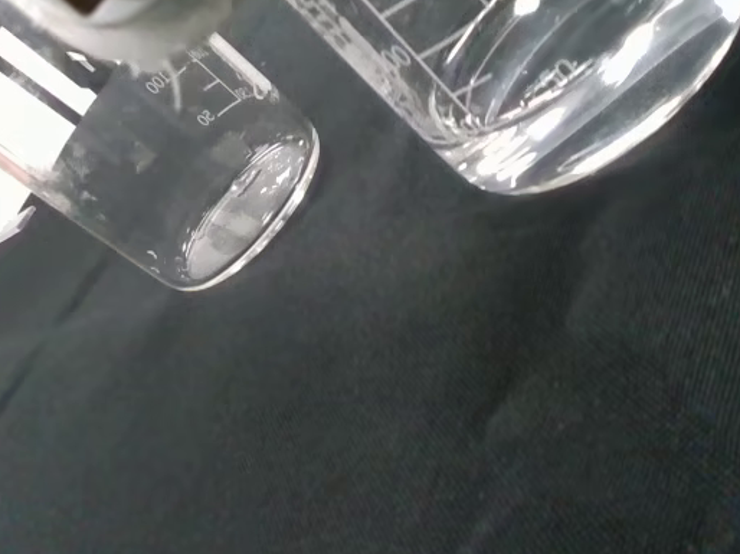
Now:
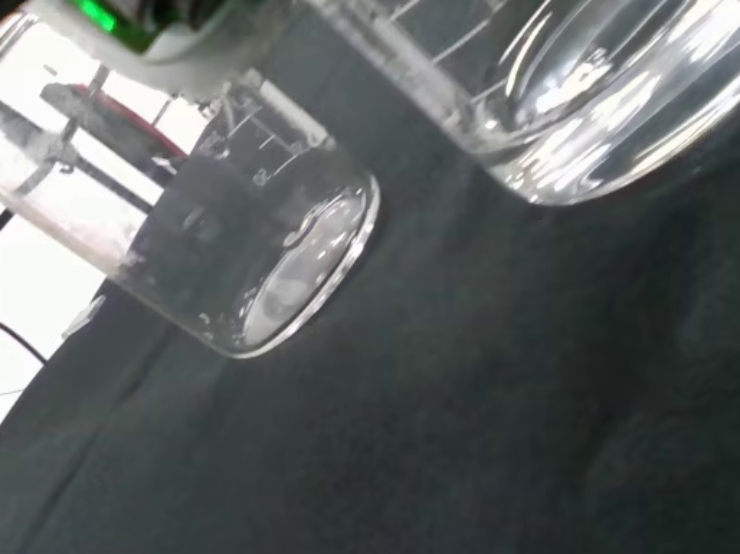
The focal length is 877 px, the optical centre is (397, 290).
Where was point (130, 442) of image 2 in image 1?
[74, 360]
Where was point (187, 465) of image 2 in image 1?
[136, 387]
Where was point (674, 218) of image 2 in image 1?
[573, 212]
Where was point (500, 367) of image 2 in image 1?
[424, 326]
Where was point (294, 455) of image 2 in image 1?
[240, 387]
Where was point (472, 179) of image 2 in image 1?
[408, 144]
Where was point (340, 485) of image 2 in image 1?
[283, 417]
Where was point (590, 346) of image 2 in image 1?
[499, 316]
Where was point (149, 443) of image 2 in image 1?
[94, 363]
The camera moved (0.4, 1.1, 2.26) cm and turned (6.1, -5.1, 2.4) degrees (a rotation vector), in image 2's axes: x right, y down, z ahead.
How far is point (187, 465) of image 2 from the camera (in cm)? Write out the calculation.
Same point in image 1: (136, 387)
Lens distortion: small
With the camera's turn undone = (136, 387) rotated by (-6.1, 5.1, -2.4) degrees = (221, 489)
Disparity in x = 221 - 187 = 34 px
Pixels from centre = 221 - 397 = -176 px
Depth = (focal length * move right - pixels from centre * move ahead) / disparity = (877 * 0.4 - (-176) * 2.26) / 34 = (350.8 - (-397.76)) / 34 = 748.56 / 34 = 22.0 cm
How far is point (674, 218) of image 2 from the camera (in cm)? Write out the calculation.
Same point in image 1: (573, 212)
Lens distortion: small
With the camera's turn undone = (573, 212) rotated by (-6.1, 5.1, -2.4) degrees = (653, 296)
Disparity in y = 296 - 218 = 78 px
Pixels from centre = 296 - 290 = 6 px
Depth = (focal length * move down - pixels from centre * move ahead) / disparity = (877 * 1.1 - 6 * 2.26) / 78 = (964.7 - 13.56) / 78 = 951.14 / 78 = 12.2 cm
